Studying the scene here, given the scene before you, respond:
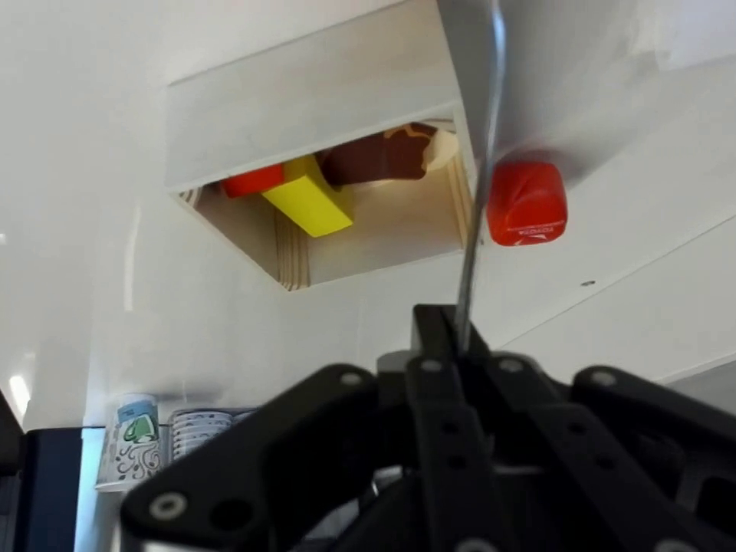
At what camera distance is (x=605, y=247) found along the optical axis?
50.6 cm

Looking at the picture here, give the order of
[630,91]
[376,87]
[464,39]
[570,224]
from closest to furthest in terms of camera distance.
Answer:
[376,87]
[464,39]
[630,91]
[570,224]

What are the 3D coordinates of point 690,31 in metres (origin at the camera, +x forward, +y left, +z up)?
(0.264, -0.145, 0.110)

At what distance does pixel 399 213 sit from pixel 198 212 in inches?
5.26

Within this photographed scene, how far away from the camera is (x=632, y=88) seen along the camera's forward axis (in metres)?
0.321

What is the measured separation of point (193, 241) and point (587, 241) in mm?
326

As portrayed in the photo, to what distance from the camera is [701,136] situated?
37.1 centimetres

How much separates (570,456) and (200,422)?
2.756 ft

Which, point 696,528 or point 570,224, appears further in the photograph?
point 570,224

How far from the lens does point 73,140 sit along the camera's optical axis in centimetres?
29.8

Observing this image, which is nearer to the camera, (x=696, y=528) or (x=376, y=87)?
(x=696, y=528)

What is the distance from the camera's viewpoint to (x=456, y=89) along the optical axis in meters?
0.219

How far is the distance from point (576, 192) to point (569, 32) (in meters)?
0.156

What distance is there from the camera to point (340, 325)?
0.608 meters

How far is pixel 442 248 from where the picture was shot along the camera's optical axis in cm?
33.6

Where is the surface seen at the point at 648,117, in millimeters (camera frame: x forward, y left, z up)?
(346, -166, 94)

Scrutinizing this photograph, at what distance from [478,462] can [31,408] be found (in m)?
0.842

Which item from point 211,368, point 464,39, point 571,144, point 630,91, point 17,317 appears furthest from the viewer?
point 211,368

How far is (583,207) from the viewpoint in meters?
0.435

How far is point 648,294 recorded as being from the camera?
0.551 meters

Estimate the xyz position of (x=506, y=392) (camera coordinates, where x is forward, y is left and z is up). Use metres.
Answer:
(0.119, -0.029, -0.024)

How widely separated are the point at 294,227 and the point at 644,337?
0.379 metres

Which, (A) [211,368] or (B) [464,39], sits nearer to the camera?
(B) [464,39]
